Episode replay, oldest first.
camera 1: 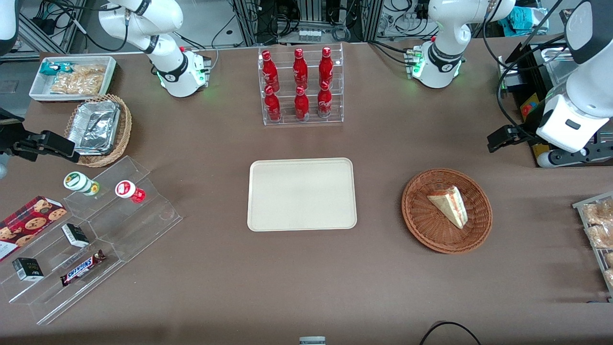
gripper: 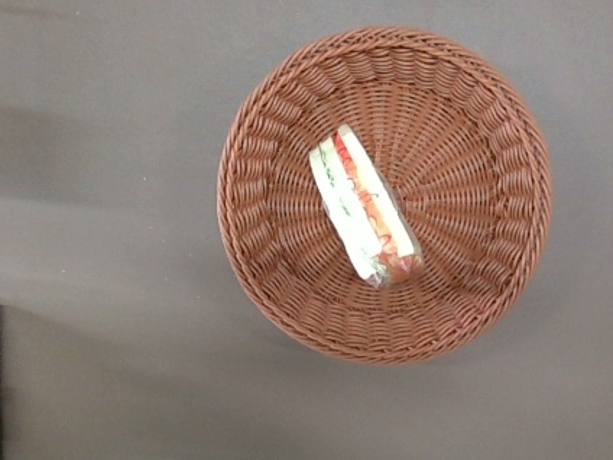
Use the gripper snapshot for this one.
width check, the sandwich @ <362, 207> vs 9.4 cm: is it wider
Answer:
no
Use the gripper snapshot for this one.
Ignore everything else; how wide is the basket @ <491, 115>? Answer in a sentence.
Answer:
Side to side, the width of the basket @ <491, 115> is about 29.1 cm.
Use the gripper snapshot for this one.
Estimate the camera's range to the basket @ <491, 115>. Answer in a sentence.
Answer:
In camera coordinates, the basket @ <491, 115> has a depth of 49.0 cm.
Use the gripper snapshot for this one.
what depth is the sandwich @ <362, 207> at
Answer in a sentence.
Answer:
As far as I can tell, the sandwich @ <362, 207> is 45.2 cm from the camera.
